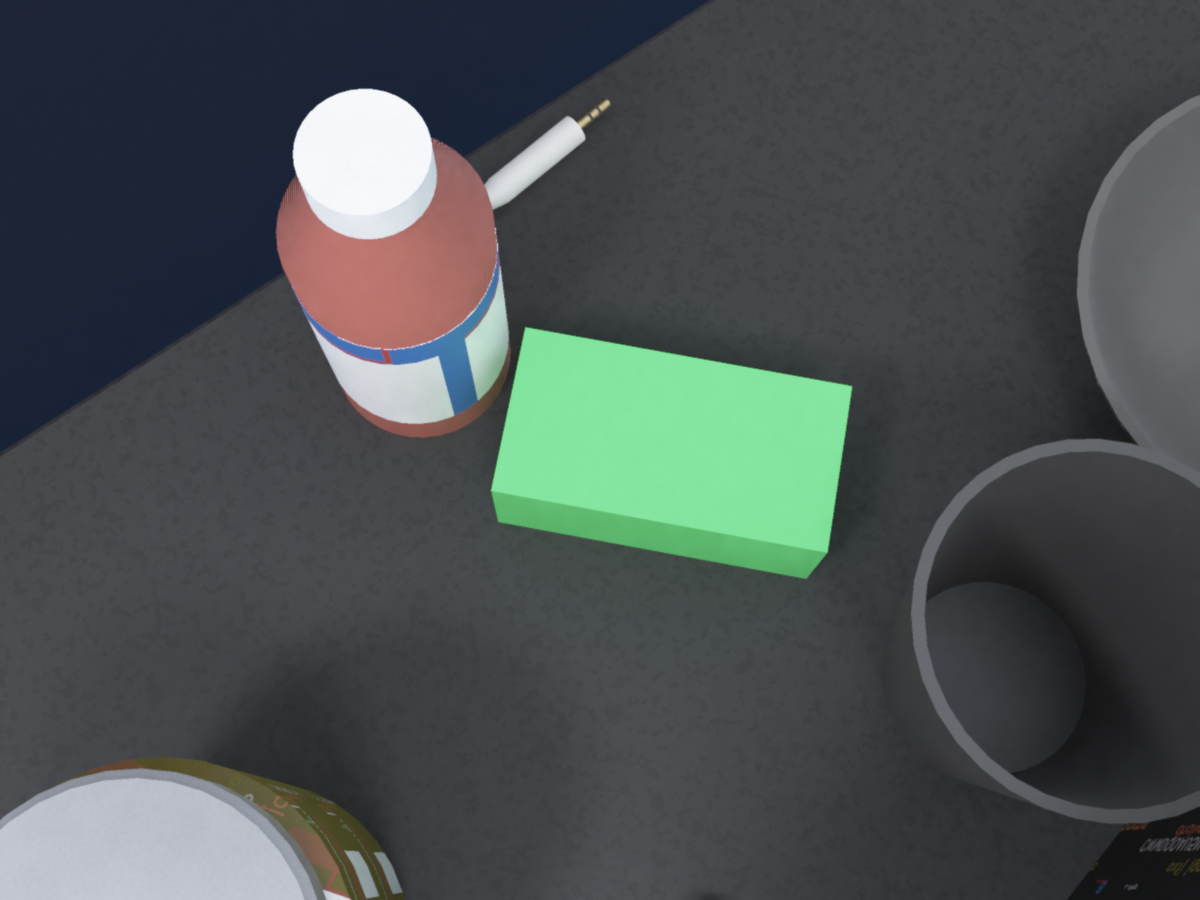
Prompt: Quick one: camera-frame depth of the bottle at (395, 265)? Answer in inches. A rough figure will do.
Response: 14

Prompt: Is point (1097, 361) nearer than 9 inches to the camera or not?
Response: no

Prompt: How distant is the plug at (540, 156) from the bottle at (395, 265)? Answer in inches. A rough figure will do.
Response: 5

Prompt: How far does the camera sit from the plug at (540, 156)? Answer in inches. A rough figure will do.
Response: 18

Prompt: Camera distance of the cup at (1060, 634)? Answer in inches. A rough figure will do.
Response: 17

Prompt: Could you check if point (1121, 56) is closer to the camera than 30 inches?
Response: yes

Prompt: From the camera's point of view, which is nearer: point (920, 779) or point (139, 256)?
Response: point (920, 779)

